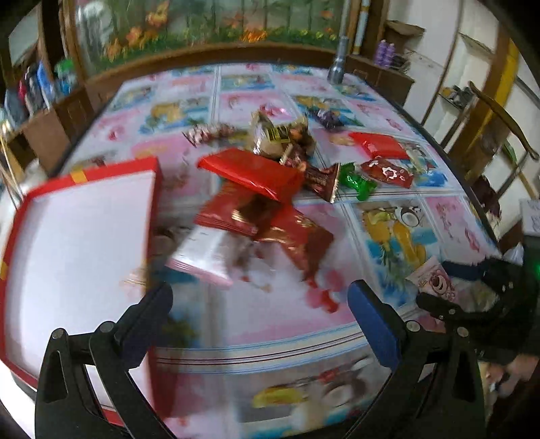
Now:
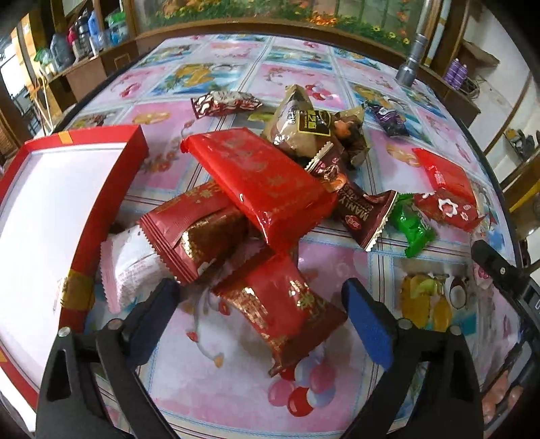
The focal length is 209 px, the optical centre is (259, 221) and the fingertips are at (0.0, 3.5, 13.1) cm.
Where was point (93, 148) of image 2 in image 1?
[113, 180]
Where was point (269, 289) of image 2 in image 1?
[287, 223]
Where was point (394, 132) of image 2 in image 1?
[332, 126]
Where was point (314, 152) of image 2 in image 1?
[282, 153]
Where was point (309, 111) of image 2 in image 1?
[272, 127]
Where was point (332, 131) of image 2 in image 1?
[290, 137]
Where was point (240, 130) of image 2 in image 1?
[233, 149]
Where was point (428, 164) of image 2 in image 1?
[362, 141]
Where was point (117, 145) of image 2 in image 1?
[140, 173]
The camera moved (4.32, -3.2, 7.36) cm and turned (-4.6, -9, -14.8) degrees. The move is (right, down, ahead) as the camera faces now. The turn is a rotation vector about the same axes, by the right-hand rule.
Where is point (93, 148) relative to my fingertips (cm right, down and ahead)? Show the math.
Match in image 1: (113, 180)
Lens distortion: too large to triangulate
Estimated depth ≈ 15.8 cm
Right of the camera ≈ -17.6 cm
Down from the camera ≈ -7.8 cm
From the fingertips = (right, down, depth) − fingertips = (-17.6, -7.8, 15.8) − (0.0, 3.5, 13.1) = (-17.6, -11.3, 2.7) cm
Between the fingers? no
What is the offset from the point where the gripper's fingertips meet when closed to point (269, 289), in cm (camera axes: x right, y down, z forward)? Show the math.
Match in image 1: (287, 223)
Lens distortion: small
Without the rotation = (287, 223) rotated by (4.6, 9, 14.8) degrees = (322, 218)
Disparity in y = 218 − 289 = -71 px
Pixels from centre = 218 − 221 = -3 px
Depth = (focal length × move down − pixels from centre × move ahead) / disparity = (209 × (-3.2) − (-3) × 7.36) / (-71) = (-668.8 − (-22.08)) / (-71) = -646.72 / (-71) = 9.1 cm
Right of the camera = (x − centre x) × depth / focal length = (269 − 259) × 9.1 / 209 = 0.4 cm
Down from the camera = (y − centre y) × depth / focal length = (289 − 221) × 9.1 / 209 = 3.0 cm
From the fingertips = (right, down, depth) − fingertips = (0.4, 3.0, 9.1) − (0.0, 3.5, 13.1) = (0.4, -0.5, -4.0) cm
Between the fingers? maybe
